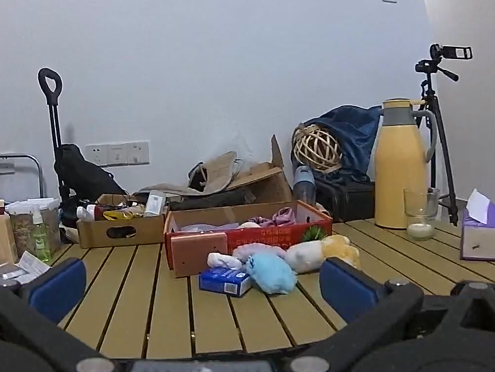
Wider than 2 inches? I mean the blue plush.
yep
